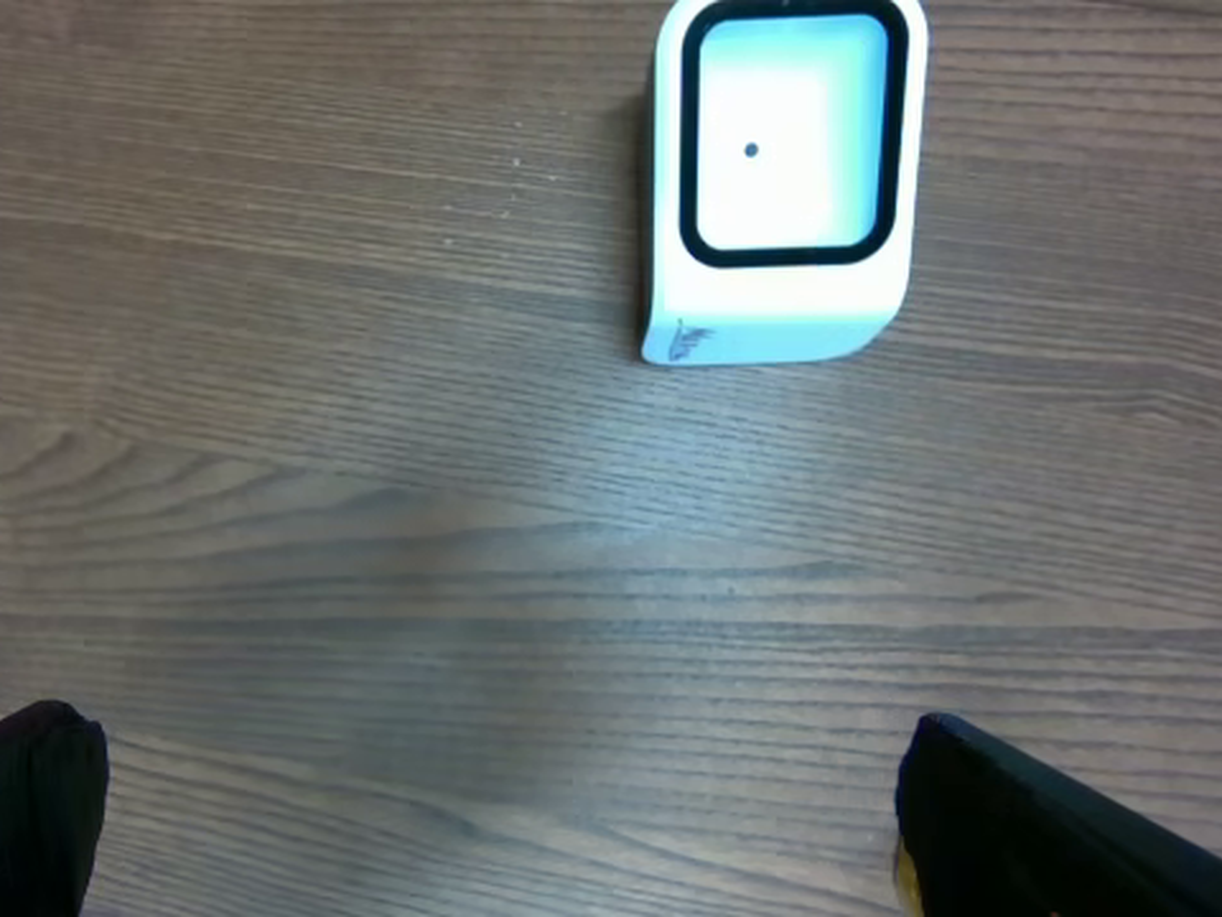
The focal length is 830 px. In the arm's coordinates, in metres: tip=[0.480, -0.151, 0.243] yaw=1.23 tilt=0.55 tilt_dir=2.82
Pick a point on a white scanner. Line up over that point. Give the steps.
White scanner: pixel (787, 77)
Where the gripper would land: (497, 600)
Error right in the picture ≈ 0.092 m
Error up in the picture ≈ 0.175 m
Picture right, in the arm's axes = (cos(yaw), sin(yaw)) = (cos(1.23), sin(1.23)) = (0.334, 0.942)
Picture up, in the arm's axes = (-sin(yaw), cos(yaw)) = (-0.942, 0.334)
Move = error right × picture right + error up × picture up = 0.092 × (0.334, 0.942) + 0.175 × (-0.942, 0.334) = (-0.134, 0.145) m
Goal = tip + move = (0.480, -0.151) + (-0.134, 0.145) = (0.346, -0.006) m
Distance to move = √((-0.134)² + 0.145²) = 0.197 m
Lined up to begin with (within 0.02 m)? 0.197 ≥ 0.02, so no
